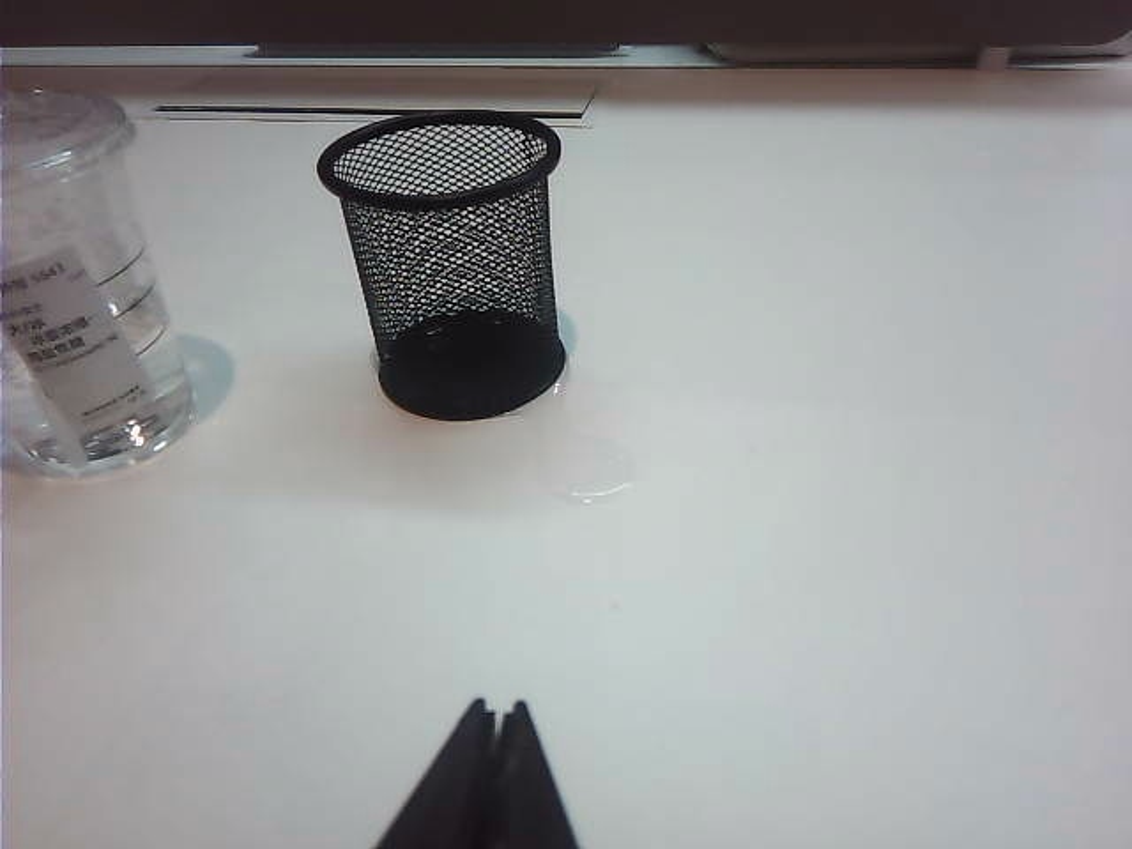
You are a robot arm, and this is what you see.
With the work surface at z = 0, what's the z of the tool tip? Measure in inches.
approximately 4.7 inches
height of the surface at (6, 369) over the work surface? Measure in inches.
approximately 2.1 inches
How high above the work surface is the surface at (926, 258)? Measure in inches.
approximately 0.0 inches
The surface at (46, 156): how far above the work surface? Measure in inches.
approximately 4.8 inches
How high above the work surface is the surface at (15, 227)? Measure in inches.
approximately 4.1 inches
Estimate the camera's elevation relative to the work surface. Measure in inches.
approximately 8.1 inches
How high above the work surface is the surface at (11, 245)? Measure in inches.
approximately 3.9 inches
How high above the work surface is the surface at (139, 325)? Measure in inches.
approximately 2.2 inches
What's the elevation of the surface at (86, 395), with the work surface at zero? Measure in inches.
approximately 1.5 inches
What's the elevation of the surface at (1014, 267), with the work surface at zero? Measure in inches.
approximately 0.0 inches
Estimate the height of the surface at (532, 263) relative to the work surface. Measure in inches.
approximately 2.3 inches
